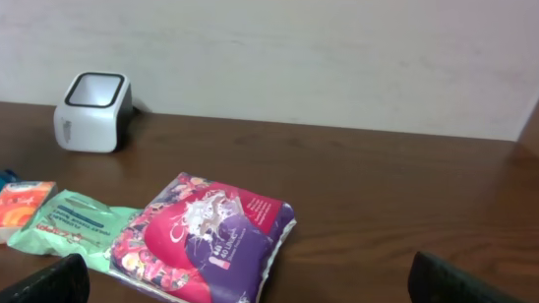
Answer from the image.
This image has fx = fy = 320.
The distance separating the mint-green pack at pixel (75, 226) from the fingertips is 256 millimetres.
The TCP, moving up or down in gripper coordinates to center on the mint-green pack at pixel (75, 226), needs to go 102 millimetres down.
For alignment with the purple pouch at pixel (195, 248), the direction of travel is left.
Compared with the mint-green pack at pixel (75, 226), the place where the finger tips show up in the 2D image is lower.
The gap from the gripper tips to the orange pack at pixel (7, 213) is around 308 millimetres.
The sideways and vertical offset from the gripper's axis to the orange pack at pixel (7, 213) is 228 millimetres left and 96 millimetres down.
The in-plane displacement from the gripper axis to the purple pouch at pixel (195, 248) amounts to 38 millimetres left and 88 millimetres down.
